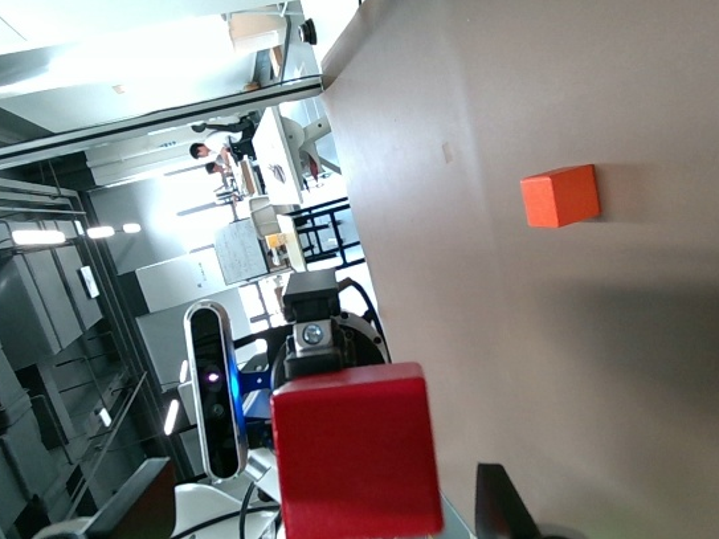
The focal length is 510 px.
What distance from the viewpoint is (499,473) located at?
13.7 centimetres

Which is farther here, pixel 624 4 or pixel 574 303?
pixel 574 303

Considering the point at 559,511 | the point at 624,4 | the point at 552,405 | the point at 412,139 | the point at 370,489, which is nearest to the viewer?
the point at 370,489

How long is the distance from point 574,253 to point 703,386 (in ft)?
0.585

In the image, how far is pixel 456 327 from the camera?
0.939 metres

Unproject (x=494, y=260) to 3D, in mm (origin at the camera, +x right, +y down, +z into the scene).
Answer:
(191, -13, 722)

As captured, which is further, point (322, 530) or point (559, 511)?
point (559, 511)

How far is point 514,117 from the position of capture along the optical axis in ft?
1.908

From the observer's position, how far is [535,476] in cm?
79.1

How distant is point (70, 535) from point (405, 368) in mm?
187

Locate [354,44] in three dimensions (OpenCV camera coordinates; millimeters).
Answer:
(-10, -446, 1029)

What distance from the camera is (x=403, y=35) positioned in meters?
0.799

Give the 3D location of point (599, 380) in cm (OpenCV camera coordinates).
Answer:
(26.7, 12.4, 56.1)

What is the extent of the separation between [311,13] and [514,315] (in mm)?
948

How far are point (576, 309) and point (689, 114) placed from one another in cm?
25.1

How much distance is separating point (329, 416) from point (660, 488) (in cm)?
43.9

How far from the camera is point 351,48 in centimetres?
105.6

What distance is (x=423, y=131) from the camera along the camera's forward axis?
32.89 inches

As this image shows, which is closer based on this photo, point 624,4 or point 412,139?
point 624,4

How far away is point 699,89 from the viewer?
0.356m

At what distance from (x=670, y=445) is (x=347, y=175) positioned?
106.4 centimetres

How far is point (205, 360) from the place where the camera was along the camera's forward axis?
0.359 meters

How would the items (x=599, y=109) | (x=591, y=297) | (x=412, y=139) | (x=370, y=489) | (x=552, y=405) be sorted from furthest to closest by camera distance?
(x=412, y=139)
(x=552, y=405)
(x=591, y=297)
(x=599, y=109)
(x=370, y=489)
